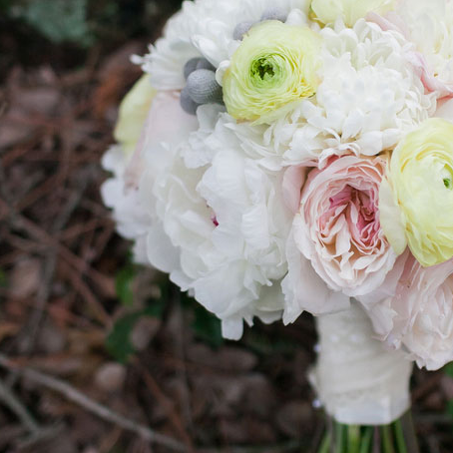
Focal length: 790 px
Operator: What's the minimum gripper opening that fits around the white ribbon wrap?
A) 3.8 inches B) 1.8 inches
Robot: B
Operator: If I'm looking through this camera, how far away is the flower bouquet at (354, 199)?
A) 7.6 inches B) 11.9 inches
Robot: B
Operator: How far do you reckon the white ribbon wrap at (358, 370) is from the flower bouquet at (354, 199)?
A) 4.0 inches B) 2.6 inches
Robot: A
Operator: Depth estimate for the white peony at (244, 10), please.
A) 8.9 inches B) 12.9 inches
Robot: B
